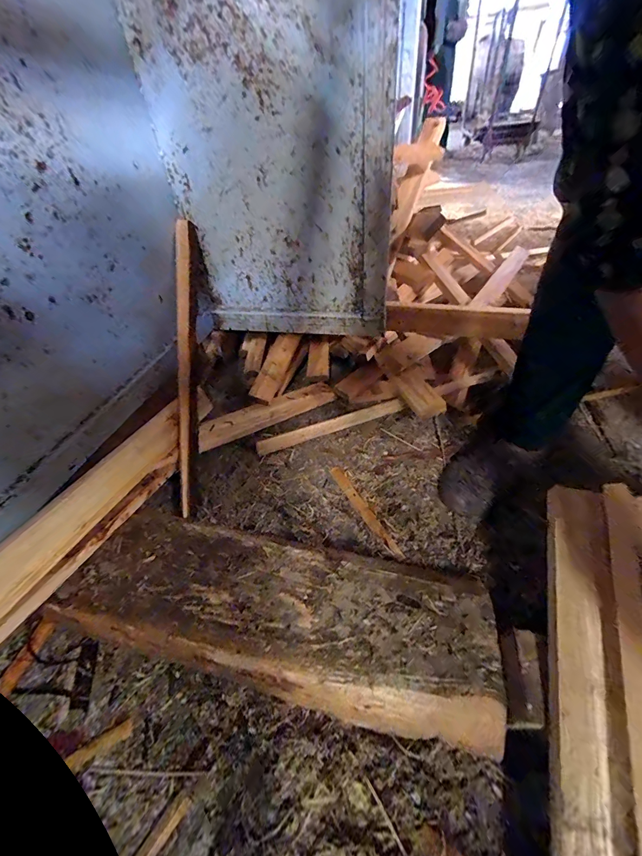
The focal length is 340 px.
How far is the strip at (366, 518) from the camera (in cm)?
51.8
